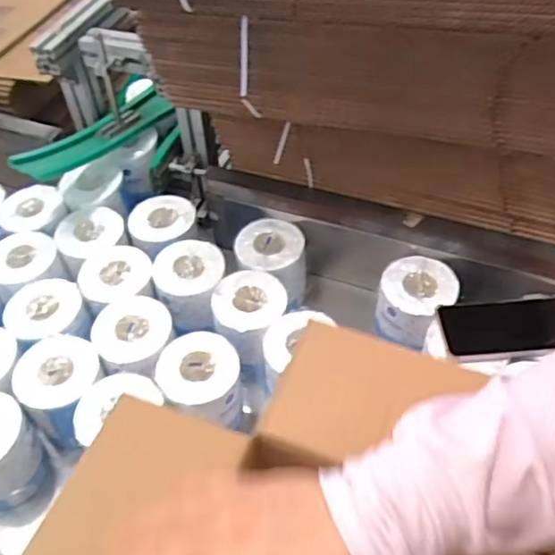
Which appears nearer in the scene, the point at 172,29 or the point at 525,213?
the point at 172,29

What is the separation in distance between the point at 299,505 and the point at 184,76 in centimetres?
53.5

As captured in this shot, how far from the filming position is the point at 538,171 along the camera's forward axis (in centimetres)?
67.4

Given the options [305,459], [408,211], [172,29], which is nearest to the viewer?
[305,459]

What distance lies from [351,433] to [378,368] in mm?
50

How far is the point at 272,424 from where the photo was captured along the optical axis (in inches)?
16.24

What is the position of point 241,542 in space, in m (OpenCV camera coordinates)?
(-0.017, 0.129, 0.298)

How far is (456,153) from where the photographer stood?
726 millimetres

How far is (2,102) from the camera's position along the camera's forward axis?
115.3 centimetres

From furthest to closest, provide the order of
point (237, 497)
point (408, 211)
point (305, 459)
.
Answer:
point (408, 211) > point (305, 459) > point (237, 497)

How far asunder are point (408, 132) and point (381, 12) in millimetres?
167

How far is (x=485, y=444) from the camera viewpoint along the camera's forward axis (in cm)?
30.3

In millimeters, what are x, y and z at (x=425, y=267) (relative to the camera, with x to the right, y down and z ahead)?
(192, -13, 782)

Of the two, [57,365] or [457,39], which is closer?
[457,39]

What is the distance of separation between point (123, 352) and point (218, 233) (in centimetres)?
28.6

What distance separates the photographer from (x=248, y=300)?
30.03 inches

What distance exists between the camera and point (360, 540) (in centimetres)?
29.8

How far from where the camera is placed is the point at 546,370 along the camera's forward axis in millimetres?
344

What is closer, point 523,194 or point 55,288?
point 523,194

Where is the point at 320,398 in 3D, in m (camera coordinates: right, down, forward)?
(0.030, 0.083, 0.419)

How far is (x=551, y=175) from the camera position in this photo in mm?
672

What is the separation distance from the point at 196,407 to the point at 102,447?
0.27m

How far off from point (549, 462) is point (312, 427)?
15.3cm
